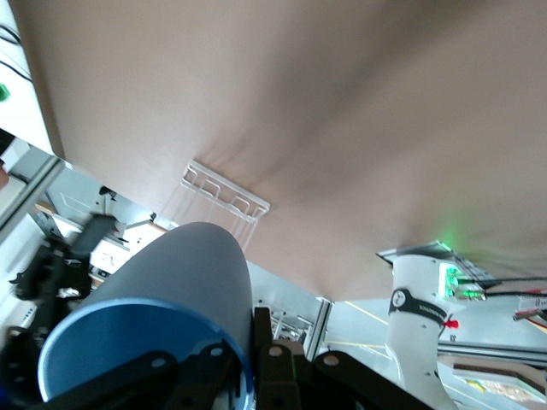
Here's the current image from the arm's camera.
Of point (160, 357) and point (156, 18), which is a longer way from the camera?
Depth comparison of point (160, 357) and point (156, 18): the farther is point (156, 18).

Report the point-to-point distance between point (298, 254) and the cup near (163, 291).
The distance of point (298, 254) from the cup near (163, 291) is about 1015 mm.

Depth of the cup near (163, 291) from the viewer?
The z-distance from the camera to the cup near (163, 291) is 117 mm.

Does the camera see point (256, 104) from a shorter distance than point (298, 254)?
Yep.

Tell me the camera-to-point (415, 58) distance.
Relative to the camera, point (415, 58) sits at a depth of 404 mm.

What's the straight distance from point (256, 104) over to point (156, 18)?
Measured in 3D, the distance from point (256, 104) to point (156, 18) is 195 mm.

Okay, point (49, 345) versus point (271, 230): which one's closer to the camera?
Comparing how far point (49, 345) and point (271, 230) are from the camera, the nearer is point (49, 345).

